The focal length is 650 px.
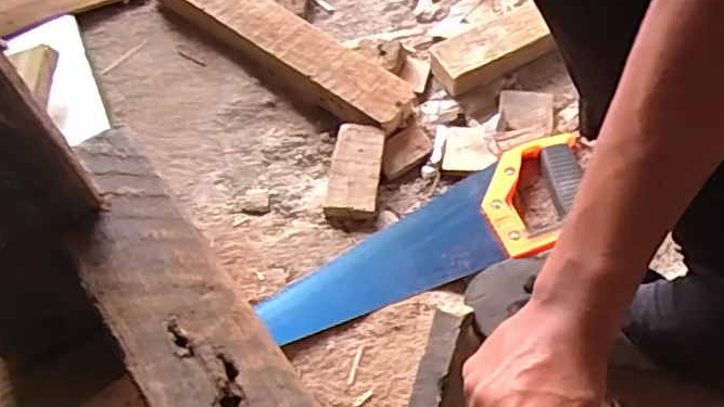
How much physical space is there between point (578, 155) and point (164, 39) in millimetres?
502

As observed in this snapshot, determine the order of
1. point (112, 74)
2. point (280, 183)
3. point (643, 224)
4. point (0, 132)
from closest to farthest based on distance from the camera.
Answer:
1. point (0, 132)
2. point (643, 224)
3. point (280, 183)
4. point (112, 74)

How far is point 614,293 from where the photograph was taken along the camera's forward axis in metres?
0.366

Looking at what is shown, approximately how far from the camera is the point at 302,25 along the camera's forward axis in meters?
0.768

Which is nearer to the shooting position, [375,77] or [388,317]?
[388,317]

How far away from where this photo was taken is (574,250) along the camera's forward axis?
37.7 cm

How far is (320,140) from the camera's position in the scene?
2.397ft

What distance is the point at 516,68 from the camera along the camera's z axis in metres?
0.756

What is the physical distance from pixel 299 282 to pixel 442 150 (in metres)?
0.223

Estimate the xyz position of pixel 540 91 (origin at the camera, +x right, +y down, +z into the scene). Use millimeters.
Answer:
(203, -127, 737)

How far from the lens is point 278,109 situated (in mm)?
747

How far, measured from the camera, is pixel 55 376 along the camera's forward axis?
0.814 feet

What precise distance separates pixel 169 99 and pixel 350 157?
23.0 centimetres

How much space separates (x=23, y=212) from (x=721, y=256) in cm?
45.5

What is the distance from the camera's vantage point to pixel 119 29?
81.4cm

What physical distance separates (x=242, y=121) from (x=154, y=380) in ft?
1.882

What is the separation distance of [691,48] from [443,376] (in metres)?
0.310

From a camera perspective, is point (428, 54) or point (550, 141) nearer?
point (550, 141)

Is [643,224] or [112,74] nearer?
[643,224]

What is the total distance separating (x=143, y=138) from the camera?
72.5cm

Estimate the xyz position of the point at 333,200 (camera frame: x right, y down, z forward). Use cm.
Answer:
(-2.7, -0.3, 64.2)

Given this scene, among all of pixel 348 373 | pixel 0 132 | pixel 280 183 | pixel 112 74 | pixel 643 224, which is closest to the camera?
pixel 0 132

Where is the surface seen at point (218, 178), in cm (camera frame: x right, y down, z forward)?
(-14.8, -2.6, 69.0)
